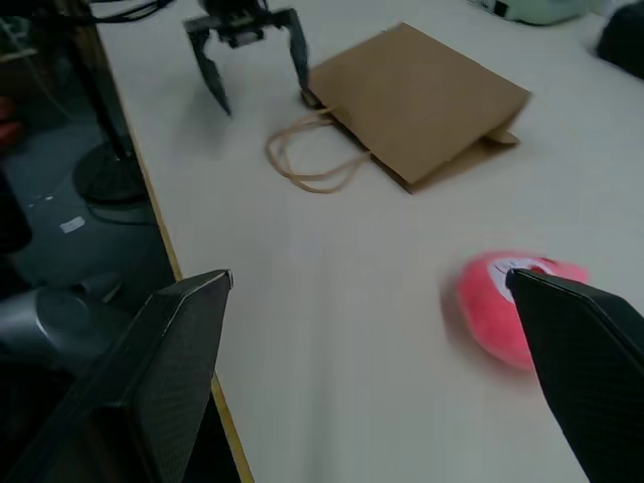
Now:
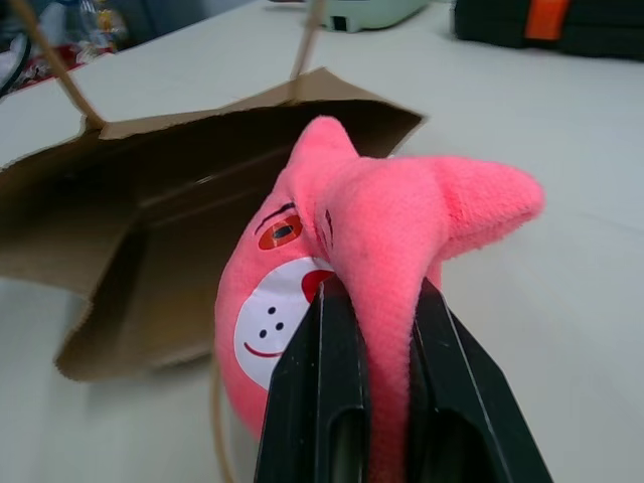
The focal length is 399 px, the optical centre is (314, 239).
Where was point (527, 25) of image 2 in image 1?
out of view
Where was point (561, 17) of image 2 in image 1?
out of view
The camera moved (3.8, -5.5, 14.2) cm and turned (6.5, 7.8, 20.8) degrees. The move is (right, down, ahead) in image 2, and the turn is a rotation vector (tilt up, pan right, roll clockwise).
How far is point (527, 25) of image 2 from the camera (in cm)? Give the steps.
Match in image 1: out of view, so can't triangulate
Estimated depth ≈ 45.6 cm
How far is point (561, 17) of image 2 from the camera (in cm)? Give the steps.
Match in image 1: out of view, so can't triangulate
Estimated depth ≈ 43.0 cm
